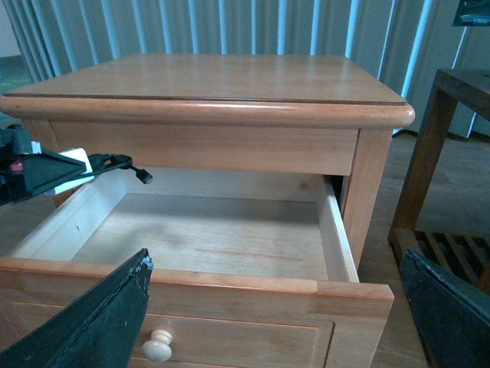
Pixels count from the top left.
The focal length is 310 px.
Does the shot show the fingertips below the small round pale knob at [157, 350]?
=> No.
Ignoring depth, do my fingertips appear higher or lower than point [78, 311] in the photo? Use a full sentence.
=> The fingertips are higher in the photo.
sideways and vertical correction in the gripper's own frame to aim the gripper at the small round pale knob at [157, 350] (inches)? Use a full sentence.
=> Aligning the claw with the small round pale knob at [157, 350] in the tool frame takes 3.2 in to the left and 6.8 in down.
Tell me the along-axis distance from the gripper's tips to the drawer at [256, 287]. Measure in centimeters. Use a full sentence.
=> The approach depth from the fingertips to the drawer at [256, 287] is about 8.6 cm.
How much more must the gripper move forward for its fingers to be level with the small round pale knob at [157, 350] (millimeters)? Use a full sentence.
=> The small round pale knob at [157, 350] lies ahead of the gripper tips, along the gripper axis, by 74 mm.
